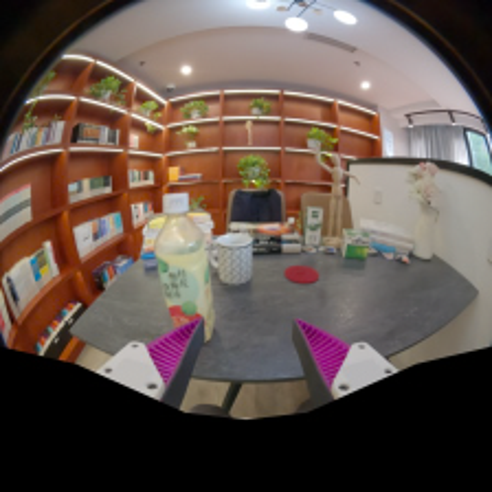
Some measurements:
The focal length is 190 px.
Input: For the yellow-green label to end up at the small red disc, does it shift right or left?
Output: right
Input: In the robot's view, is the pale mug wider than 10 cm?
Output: no
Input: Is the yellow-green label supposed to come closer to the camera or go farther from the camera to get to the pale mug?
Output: farther
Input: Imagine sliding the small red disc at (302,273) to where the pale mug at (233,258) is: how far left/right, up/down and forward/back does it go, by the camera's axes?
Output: left by 16 cm, up by 4 cm and back by 6 cm
